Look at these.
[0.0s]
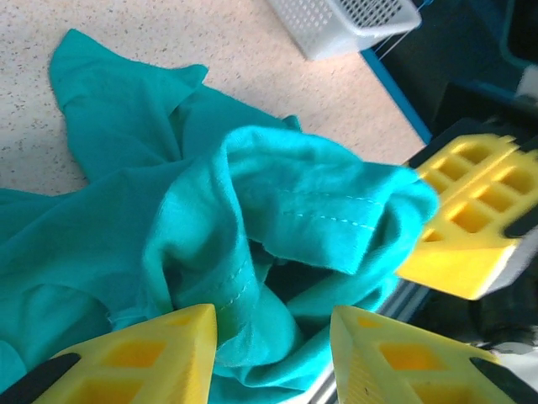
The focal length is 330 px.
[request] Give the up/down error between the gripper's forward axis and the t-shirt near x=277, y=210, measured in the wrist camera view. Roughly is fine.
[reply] You need 1 inch up.
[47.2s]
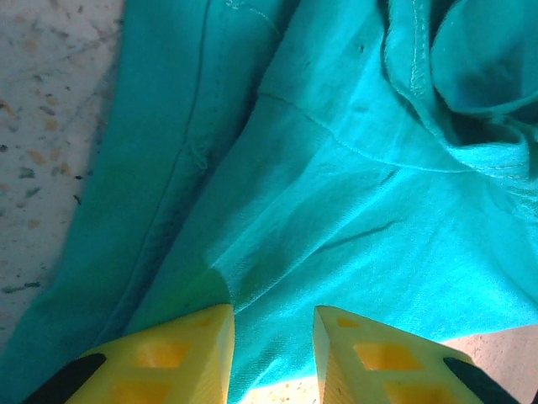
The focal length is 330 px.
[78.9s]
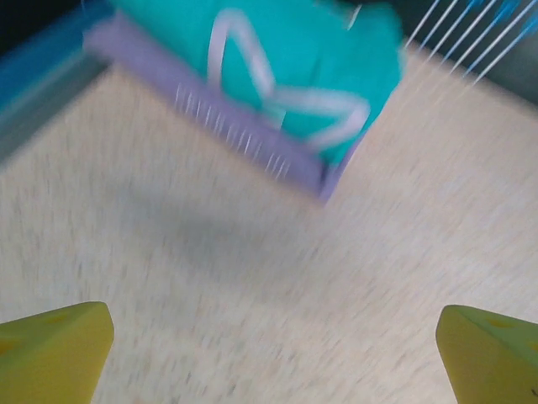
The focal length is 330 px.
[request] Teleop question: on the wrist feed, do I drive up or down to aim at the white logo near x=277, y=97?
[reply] Up in the wrist-cam view.
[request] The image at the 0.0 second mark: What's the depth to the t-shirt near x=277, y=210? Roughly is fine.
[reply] Roughly 4 inches.
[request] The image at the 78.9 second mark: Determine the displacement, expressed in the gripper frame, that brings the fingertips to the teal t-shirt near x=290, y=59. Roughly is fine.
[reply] Approximately 0 inches right, 2 inches up and 8 inches forward.
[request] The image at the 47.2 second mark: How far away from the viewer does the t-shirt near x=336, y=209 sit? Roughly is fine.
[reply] 4 inches, roughly.
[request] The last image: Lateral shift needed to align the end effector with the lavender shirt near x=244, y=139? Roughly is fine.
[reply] 1 inch left, approximately.
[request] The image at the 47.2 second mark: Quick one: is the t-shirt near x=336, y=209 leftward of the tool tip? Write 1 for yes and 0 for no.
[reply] 0
